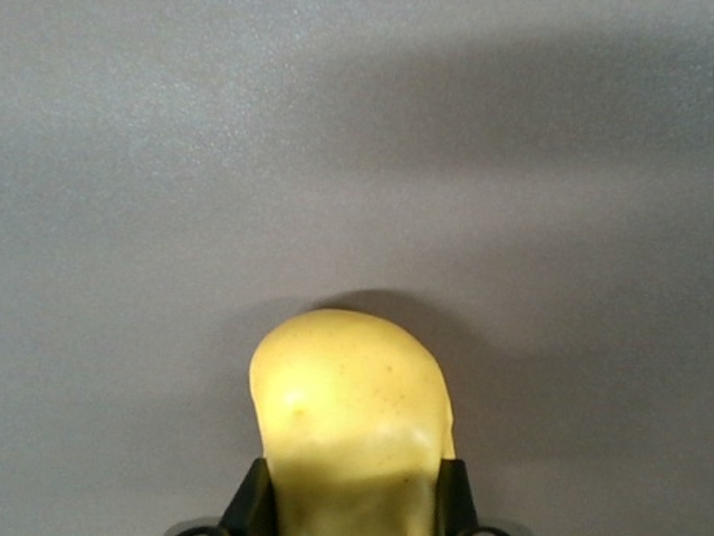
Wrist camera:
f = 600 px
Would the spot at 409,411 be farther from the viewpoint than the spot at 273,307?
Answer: no
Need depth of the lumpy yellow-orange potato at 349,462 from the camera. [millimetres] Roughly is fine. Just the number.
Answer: 138
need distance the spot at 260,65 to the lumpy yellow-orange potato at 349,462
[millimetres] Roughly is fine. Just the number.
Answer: 100
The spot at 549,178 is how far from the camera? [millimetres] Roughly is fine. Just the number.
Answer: 152
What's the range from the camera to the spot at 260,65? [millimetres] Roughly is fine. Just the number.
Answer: 154
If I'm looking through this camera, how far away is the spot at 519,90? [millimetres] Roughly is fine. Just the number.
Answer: 147
